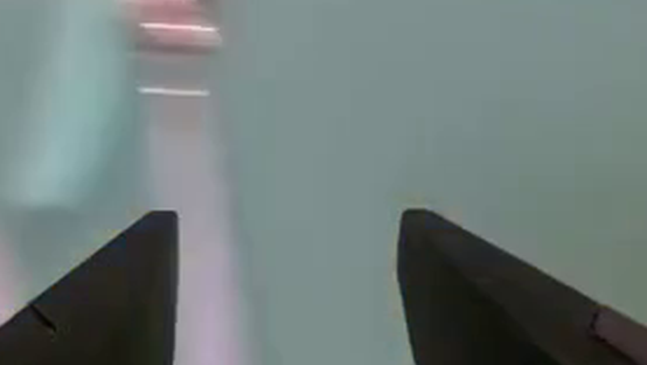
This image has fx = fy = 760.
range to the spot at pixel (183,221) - 24.1 centimetres
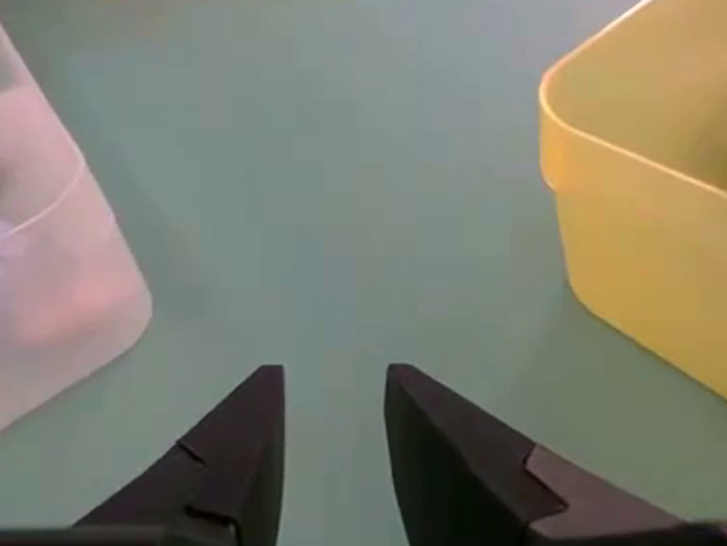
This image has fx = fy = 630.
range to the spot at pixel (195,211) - 23.9 centimetres
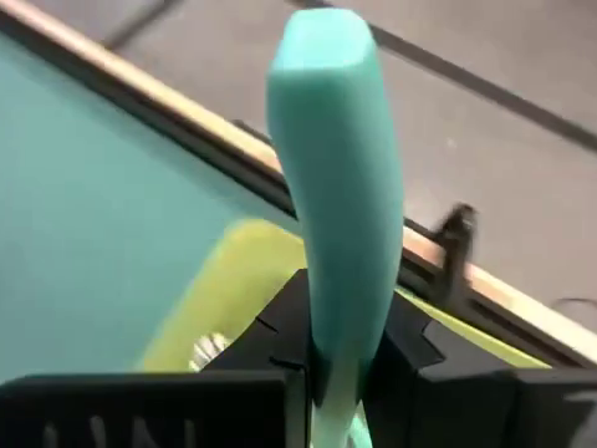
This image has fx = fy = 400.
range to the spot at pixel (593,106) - 139.8 centimetres
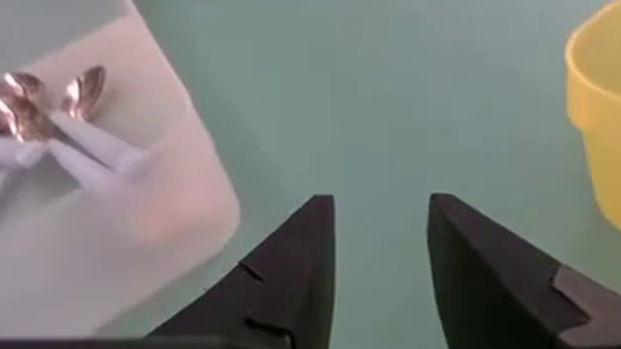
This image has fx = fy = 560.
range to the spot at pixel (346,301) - 19.1 centimetres
